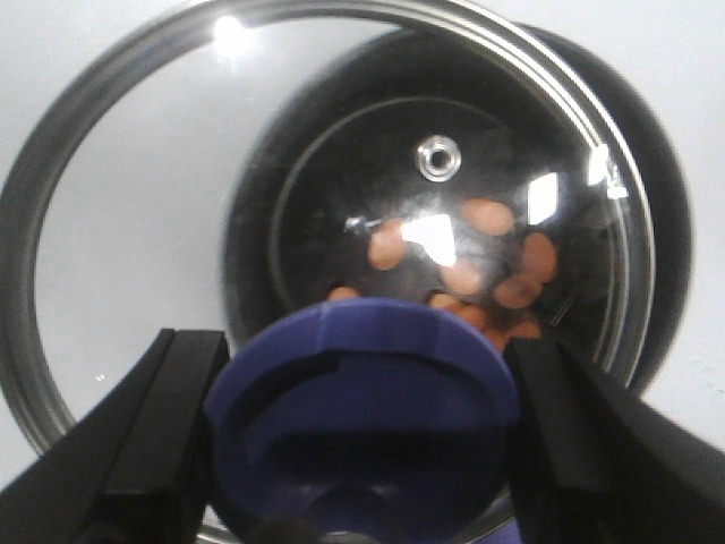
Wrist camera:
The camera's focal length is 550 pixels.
camera range to the surface at <632, 237> (m): 0.187
closest between the surface at <518, 426> and the surface at <314, 57>: surface at <518, 426>
the surface at <352, 270> camera depth (m): 0.268
distance from camera to the surface at <177, 129> (m): 0.272
